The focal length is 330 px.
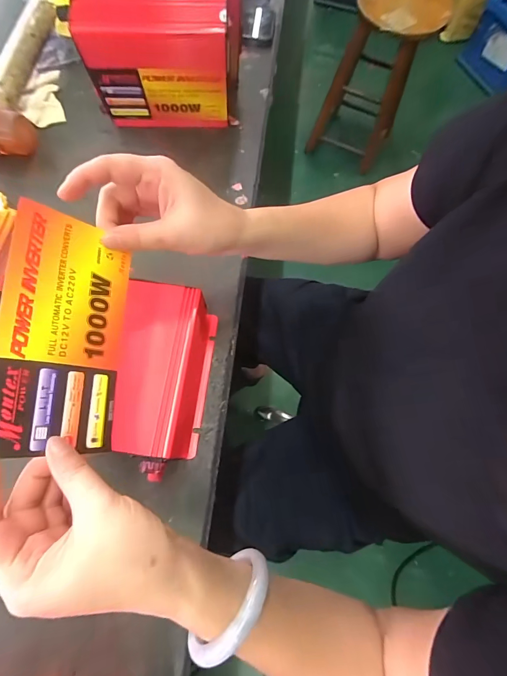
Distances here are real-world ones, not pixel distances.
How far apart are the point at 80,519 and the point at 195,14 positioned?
48.4cm

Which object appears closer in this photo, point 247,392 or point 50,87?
point 50,87

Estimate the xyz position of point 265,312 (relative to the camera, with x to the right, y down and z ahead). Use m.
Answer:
(0.019, -0.045, 0.586)

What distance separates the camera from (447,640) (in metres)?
0.200

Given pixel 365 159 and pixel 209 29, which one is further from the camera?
pixel 365 159

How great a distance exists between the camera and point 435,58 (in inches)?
61.53

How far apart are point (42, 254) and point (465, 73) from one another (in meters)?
1.864

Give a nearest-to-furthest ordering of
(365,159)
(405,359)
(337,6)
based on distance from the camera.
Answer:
(405,359), (365,159), (337,6)

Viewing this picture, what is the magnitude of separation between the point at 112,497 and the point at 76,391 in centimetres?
7.7

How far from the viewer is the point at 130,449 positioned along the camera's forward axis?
0.284m

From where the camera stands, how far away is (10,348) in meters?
0.199

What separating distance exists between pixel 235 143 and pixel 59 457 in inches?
18.21

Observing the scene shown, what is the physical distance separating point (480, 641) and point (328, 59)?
2.112m

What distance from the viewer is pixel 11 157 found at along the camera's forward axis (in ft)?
1.455

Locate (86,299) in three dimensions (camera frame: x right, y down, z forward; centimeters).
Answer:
(-12.3, -2.8, 23.7)

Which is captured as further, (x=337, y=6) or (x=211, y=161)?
(x=337, y=6)

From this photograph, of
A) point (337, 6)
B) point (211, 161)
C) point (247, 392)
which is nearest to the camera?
point (211, 161)

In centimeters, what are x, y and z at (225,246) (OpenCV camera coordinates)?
(-2.5, -8.0, 29.3)

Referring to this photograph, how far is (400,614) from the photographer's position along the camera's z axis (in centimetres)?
26.9

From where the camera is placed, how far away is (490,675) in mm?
177

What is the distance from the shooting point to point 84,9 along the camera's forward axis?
1.151 ft

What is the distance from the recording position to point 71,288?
23.1 cm

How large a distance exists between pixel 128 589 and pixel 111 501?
0.153 ft
